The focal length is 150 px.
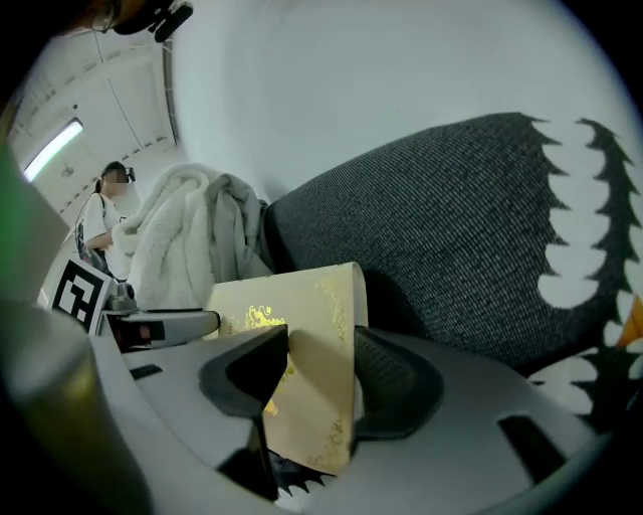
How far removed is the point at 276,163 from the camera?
1.060 ft

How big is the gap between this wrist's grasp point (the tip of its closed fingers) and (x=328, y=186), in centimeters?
13.9

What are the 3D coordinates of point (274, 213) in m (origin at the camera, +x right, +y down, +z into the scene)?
(-0.090, -0.080, 0.269)

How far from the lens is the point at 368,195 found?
118 mm

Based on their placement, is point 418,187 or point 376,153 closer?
point 418,187

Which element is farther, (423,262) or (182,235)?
(182,235)

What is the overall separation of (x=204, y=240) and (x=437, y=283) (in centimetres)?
31.6

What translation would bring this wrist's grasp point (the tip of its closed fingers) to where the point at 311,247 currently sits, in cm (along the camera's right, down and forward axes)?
(-0.8, -6.5, 8.6)

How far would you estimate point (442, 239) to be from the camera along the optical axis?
0.080 meters

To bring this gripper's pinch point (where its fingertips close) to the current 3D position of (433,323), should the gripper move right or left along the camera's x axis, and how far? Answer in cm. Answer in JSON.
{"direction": "right", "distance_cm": 8.7}

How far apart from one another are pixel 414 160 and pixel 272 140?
35.7cm

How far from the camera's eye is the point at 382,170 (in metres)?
0.103

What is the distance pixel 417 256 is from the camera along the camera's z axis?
95 mm

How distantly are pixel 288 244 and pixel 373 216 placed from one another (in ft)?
0.510

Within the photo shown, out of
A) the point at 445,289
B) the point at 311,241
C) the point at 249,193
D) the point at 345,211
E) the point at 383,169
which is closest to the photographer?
the point at 445,289

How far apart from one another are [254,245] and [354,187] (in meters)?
0.236

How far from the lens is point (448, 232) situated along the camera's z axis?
76 mm

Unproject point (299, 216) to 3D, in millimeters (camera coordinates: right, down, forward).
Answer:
(-32, -56, 204)

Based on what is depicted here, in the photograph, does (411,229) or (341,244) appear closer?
(411,229)

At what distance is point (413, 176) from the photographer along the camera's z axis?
8.6 cm

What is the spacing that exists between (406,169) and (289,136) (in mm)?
301

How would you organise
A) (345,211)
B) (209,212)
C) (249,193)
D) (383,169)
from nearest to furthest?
(383,169) → (345,211) → (209,212) → (249,193)

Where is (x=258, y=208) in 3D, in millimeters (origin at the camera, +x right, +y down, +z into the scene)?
(-138, -103, 301)

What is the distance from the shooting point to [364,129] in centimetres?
20.1

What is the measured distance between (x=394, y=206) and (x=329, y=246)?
0.084 meters

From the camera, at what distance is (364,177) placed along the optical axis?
0.118 metres

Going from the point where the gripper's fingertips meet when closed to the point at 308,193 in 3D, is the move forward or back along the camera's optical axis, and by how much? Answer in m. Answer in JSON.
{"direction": "forward", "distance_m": 0.079}
